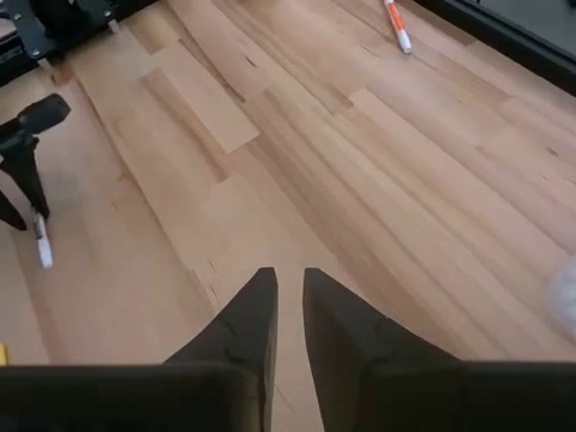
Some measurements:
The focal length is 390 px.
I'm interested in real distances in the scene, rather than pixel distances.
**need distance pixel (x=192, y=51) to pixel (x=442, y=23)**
295 millimeters

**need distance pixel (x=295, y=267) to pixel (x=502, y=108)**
251 millimeters

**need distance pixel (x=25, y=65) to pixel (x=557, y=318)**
647 millimeters

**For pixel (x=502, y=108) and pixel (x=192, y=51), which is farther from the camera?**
pixel (x=192, y=51)

